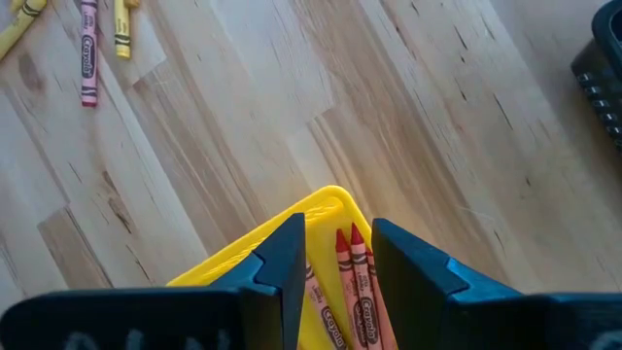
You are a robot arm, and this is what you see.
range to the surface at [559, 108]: 0.161 m.
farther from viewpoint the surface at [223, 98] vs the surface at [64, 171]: The surface at [64, 171].
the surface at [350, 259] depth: 0.185 m.
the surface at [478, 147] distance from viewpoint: 0.171 m.
